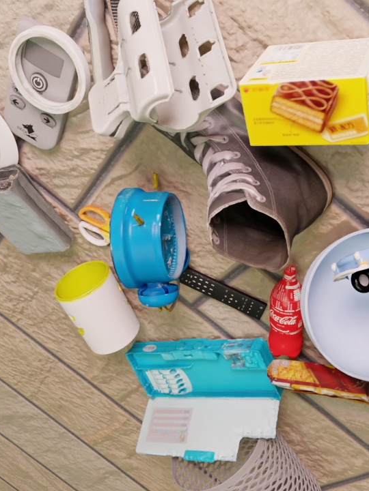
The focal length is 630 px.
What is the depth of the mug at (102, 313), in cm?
86.8
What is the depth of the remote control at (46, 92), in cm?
70.7
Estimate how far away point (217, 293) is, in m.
0.794
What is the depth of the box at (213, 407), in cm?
89.1
